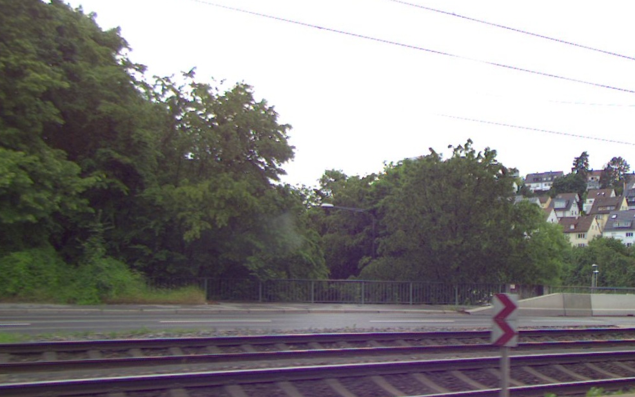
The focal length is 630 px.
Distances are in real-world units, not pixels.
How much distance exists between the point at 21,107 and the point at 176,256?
7356 mm

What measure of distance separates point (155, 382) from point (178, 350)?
105 inches

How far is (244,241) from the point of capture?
25.5m

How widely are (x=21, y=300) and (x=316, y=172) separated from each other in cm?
4143

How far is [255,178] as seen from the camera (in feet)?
91.4

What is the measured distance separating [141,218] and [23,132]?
511cm

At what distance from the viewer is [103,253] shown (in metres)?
24.1

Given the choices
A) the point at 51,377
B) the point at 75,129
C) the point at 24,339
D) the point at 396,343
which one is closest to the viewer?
the point at 51,377

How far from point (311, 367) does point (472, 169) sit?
20.7 m

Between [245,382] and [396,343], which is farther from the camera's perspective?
[396,343]

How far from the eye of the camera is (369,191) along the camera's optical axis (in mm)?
40565

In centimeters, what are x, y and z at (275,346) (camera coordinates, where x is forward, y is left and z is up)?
(1048, 69, -238)

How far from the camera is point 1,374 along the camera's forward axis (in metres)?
7.25

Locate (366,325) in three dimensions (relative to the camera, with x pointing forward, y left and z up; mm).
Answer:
(13846, -1088, -2700)

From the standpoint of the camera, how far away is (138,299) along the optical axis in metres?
22.0

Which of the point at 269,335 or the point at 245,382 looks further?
the point at 269,335

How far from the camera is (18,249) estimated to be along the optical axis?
21.9m

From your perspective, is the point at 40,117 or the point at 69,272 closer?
the point at 69,272

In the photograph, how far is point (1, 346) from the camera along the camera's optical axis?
10.2m

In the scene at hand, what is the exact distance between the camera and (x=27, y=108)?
2342 centimetres

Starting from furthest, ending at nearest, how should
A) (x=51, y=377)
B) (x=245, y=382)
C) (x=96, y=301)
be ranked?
1. (x=96, y=301)
2. (x=245, y=382)
3. (x=51, y=377)

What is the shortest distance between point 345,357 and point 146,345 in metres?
4.00

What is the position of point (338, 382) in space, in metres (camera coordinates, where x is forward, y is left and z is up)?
(7.83, -0.27, -2.22)
